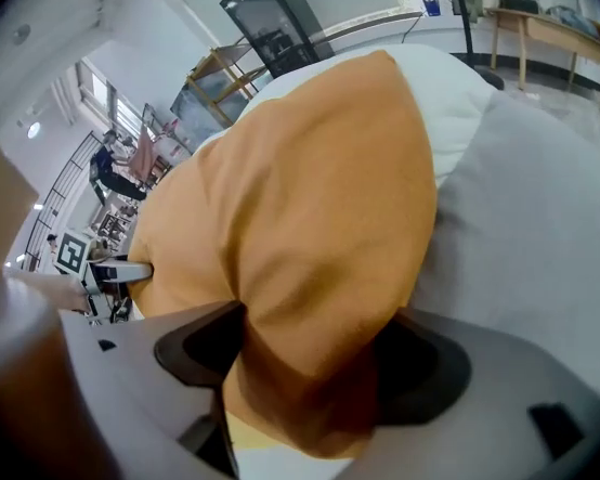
The estimated depth of the surface at (175,154) from the camera is 1.7 m.
The estimated depth of the surface at (159,168) from the camera is 2.6 m.
The estimated depth of the surface at (182,140) from the camera is 1.8 m.
